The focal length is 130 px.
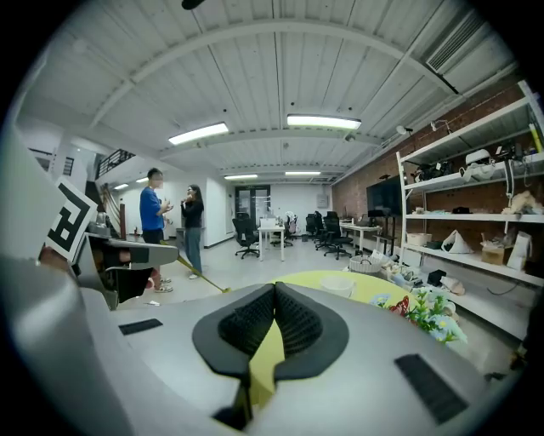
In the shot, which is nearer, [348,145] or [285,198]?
[348,145]

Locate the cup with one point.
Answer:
[344,286]

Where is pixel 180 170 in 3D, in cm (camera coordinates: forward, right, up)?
(418.3, -363.2, 192.3)

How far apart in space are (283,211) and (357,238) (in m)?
3.26

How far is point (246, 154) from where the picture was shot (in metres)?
3.97

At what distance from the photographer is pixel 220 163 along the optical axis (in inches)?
177.68

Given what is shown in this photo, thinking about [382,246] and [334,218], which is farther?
[334,218]

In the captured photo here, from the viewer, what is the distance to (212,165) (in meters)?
4.51

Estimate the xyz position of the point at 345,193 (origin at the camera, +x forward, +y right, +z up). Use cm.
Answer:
(513.1, 307.8, 115.5)

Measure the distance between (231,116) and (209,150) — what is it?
1.70m

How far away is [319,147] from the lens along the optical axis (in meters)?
3.57

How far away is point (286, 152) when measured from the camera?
13.048ft

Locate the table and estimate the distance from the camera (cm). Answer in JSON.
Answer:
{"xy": [378, 288], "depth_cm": 45.1}

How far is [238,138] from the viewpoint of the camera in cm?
274.1

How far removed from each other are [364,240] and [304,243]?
228.4cm

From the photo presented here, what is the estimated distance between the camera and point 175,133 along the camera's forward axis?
2325mm

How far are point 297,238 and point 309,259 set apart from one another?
2.82 m

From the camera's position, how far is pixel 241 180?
5.71 meters

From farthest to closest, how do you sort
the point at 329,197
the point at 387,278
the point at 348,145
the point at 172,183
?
the point at 329,197, the point at 172,183, the point at 348,145, the point at 387,278
